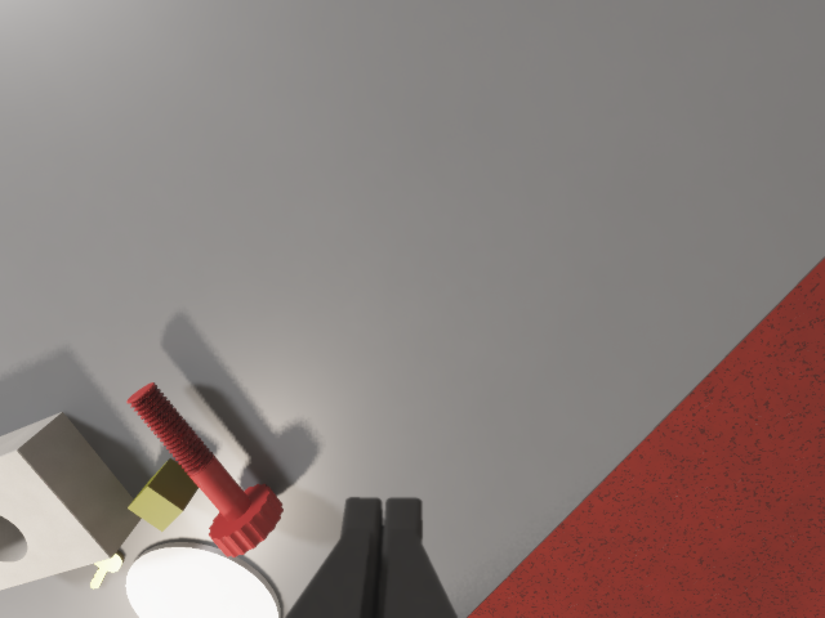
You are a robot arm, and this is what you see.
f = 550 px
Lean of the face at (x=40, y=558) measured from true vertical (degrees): 90
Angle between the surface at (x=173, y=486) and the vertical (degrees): 0
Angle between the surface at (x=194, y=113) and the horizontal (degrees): 0
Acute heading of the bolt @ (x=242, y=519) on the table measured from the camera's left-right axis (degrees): 61
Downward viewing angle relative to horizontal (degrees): 65
